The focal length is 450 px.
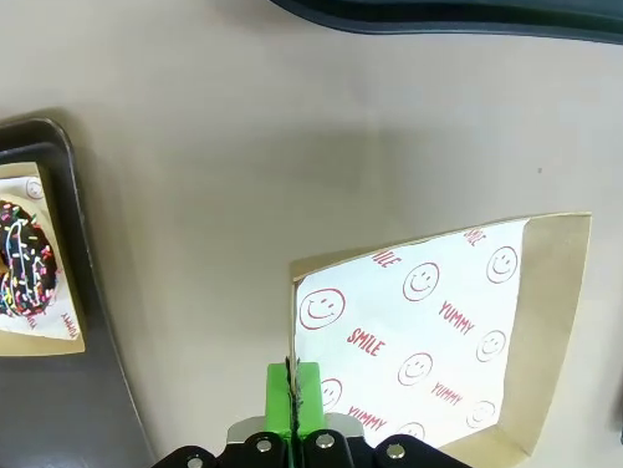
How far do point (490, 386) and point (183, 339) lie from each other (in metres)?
0.24

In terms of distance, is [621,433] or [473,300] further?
[621,433]

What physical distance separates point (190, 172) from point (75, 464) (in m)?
0.33

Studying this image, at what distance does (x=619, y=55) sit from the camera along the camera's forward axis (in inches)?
11.12

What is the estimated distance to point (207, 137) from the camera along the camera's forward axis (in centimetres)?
29.4

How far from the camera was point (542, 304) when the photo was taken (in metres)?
0.18

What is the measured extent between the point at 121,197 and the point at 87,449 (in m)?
0.26

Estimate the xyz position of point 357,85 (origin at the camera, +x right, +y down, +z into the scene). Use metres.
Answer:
(0.031, -0.099, 0.288)

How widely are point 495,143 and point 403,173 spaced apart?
73 mm

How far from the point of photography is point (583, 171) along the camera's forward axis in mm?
310

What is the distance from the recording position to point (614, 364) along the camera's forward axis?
37.0 cm

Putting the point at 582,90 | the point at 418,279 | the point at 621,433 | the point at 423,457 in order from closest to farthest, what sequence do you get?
the point at 423,457 < the point at 418,279 < the point at 582,90 < the point at 621,433

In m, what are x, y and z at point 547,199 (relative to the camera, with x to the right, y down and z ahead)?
(0.183, -0.028, 0.316)

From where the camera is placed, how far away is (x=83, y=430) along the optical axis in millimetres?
362

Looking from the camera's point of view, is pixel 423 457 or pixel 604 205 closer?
pixel 423 457

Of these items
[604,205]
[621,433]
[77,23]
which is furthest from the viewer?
[621,433]

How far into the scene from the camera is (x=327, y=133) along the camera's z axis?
0.30m

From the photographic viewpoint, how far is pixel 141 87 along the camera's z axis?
11.07 inches

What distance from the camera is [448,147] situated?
30.2 cm

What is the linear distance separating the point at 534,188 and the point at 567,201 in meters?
0.04

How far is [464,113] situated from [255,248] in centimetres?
17.6

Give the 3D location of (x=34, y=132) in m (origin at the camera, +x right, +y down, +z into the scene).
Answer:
(-0.190, -0.072, 0.264)

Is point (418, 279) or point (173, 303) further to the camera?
point (173, 303)
